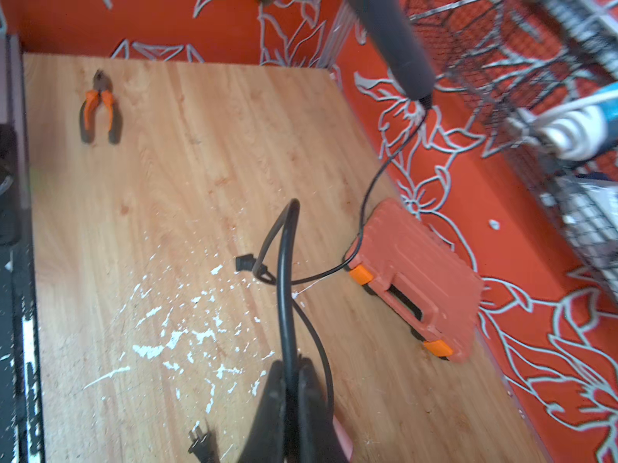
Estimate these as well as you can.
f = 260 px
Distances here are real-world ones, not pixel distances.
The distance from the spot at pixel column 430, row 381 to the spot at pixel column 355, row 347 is 15.8 centimeters.
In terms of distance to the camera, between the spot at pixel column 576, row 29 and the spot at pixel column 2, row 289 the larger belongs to the spot at pixel column 576, row 29.
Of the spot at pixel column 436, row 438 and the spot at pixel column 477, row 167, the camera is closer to the spot at pixel column 436, row 438.
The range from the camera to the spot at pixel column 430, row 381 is 49.9 centimeters.
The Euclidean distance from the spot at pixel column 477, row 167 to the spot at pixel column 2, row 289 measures 79.9 centimeters.
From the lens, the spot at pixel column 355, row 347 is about 46.8 centimeters away.
